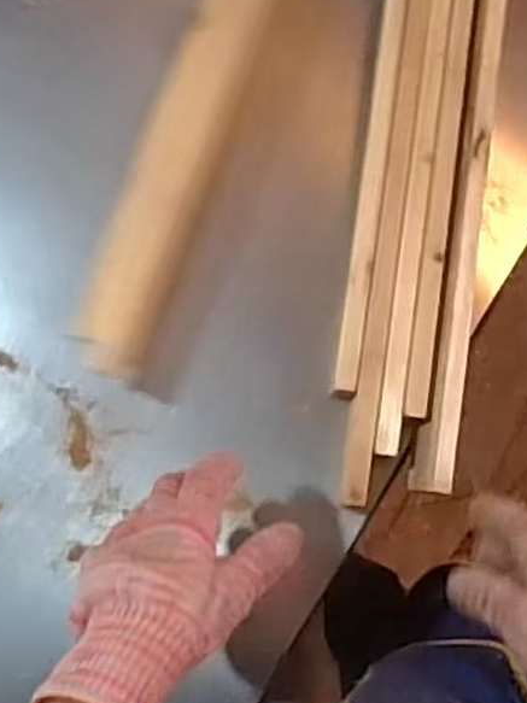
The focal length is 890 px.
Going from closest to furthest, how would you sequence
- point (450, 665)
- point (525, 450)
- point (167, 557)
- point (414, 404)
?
point (167, 557)
point (450, 665)
point (414, 404)
point (525, 450)

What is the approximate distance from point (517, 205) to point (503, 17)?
12.7cm

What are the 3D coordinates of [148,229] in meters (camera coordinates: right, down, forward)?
(-0.075, -0.079, 0.600)

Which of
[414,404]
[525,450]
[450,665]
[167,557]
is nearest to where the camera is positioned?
[167,557]

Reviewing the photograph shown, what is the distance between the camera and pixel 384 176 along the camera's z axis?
59.9 centimetres

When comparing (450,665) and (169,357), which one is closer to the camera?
(450,665)

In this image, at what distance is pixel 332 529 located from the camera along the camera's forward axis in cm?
59.1

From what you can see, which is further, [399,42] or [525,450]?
[525,450]

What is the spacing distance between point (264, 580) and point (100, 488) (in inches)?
7.28

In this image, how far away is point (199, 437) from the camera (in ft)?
2.017

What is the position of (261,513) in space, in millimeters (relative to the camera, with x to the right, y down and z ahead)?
(-1, 110, 599)

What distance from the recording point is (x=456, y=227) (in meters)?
0.588

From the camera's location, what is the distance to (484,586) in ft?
1.577

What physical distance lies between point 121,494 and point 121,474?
14mm

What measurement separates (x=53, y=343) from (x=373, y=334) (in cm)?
22.0

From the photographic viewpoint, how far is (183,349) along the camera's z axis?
621 mm

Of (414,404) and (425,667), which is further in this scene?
(414,404)

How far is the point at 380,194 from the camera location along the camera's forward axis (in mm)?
597

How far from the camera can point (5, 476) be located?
607 mm

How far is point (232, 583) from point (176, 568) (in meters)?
0.030

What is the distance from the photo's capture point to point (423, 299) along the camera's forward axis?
1.909 feet

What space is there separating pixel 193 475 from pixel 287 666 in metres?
0.178

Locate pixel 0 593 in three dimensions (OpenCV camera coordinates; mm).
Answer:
(-172, 160, 591)
